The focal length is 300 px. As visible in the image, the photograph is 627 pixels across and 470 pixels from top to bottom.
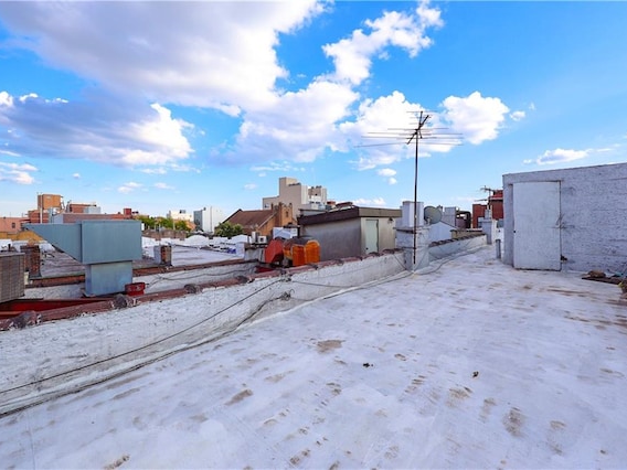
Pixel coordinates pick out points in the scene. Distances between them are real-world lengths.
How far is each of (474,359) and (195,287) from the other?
4241mm

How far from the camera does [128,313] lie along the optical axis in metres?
4.02

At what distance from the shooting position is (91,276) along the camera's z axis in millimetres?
5388

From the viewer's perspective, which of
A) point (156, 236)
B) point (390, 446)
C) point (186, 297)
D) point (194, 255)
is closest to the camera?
point (390, 446)

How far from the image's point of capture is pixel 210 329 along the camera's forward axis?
4960 mm

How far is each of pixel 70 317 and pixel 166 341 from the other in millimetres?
1228

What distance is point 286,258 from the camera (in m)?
9.49

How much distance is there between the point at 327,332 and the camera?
16.7 ft

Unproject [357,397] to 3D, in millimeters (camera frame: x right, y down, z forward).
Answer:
(460, 1715, 3113)

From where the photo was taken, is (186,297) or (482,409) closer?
(482,409)

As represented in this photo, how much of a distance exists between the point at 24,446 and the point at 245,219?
54508 millimetres

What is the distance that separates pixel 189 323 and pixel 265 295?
1.54 metres

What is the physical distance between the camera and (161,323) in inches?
172

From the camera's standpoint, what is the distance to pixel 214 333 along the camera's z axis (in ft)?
16.3

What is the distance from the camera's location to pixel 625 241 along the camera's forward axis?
9.52m

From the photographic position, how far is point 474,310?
6.07m

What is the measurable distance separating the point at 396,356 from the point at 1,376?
4.39 meters

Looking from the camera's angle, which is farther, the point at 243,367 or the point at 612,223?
the point at 612,223

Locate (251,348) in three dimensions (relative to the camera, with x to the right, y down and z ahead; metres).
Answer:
(-0.93, 1.70, 4.51)

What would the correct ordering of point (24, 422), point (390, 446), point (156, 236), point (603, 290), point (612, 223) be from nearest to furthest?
point (390, 446)
point (24, 422)
point (603, 290)
point (612, 223)
point (156, 236)

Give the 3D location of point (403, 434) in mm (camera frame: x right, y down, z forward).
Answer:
(787, 1742, 2568)

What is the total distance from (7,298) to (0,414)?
198 centimetres

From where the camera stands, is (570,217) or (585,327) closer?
(585,327)
